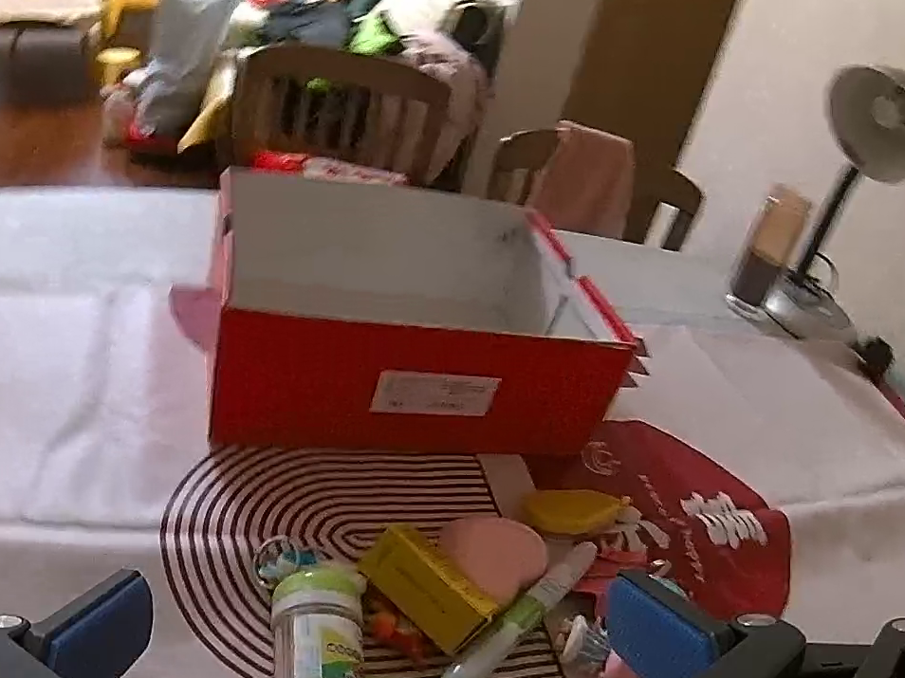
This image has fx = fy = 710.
Prompt: How broad is the yellow box located at column 427, row 588?
Response: It's about 3.9 cm across.

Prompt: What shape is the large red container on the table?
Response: A rectangular box

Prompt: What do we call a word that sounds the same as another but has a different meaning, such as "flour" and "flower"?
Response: Such a word is called a homophone.

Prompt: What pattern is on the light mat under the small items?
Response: It has dark, evenly spaced lines that curve around in nested rounded loops.

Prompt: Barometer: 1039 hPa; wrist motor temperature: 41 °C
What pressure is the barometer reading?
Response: 1039 hPa

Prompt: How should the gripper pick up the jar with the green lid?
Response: Grip it firmly but gently around its body and keep it upright, rather than pulling on the lid.

